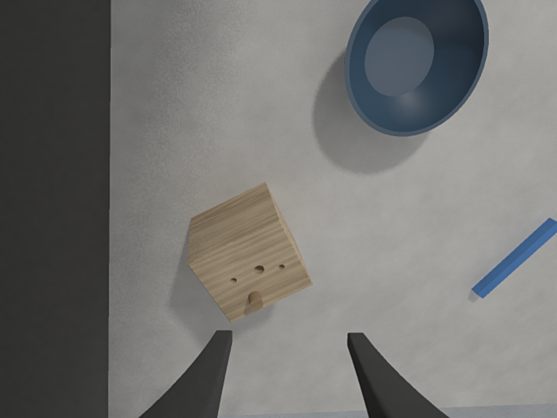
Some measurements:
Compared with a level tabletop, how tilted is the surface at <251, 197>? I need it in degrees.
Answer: 90 degrees
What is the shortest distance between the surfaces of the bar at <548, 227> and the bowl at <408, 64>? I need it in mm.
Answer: 177 millimetres
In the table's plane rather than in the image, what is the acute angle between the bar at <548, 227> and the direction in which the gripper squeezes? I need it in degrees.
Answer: 53 degrees
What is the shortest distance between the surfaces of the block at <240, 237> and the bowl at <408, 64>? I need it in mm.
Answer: 75 millimetres
